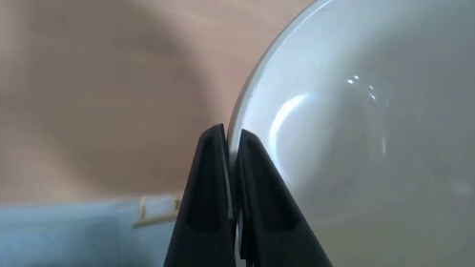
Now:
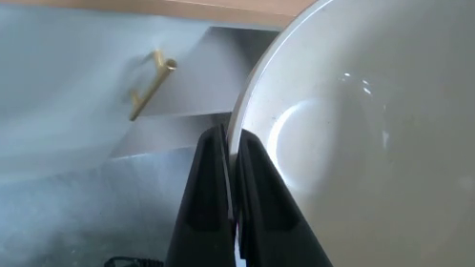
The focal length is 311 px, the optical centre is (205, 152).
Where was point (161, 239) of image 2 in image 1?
out of view
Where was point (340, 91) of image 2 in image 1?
moved
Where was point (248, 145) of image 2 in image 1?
on the gripper
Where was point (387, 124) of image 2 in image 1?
moved
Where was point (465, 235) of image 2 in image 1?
out of view
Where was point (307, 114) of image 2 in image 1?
moved
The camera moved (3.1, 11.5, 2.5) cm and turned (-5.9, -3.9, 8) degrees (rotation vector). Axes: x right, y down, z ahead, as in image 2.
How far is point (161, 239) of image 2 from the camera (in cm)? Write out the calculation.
In image 1: out of view, so can't triangulate
Estimated depth ~ 94.5 cm
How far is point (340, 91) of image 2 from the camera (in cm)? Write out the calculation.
In image 1: it moved, so can't triangulate
Estimated depth ~ 15.5 cm
